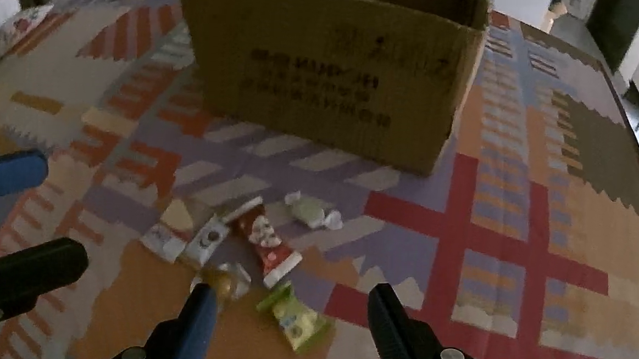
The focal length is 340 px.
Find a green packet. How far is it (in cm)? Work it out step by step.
Location: (301, 323)
Edges: (270, 292), (317, 340)
Size in pixels = sqrt((317 - 270)^2 + (340 - 292)^2) = 67 px
Real size: about 4.7 cm
Depth = focal length * real size / size in pixels = 340 * 4.7 / 67 = 23.9 cm
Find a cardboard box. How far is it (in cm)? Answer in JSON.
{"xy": [353, 48], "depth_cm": 20.9}
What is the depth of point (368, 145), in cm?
28.4
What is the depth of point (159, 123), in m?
0.347
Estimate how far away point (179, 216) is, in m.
0.272
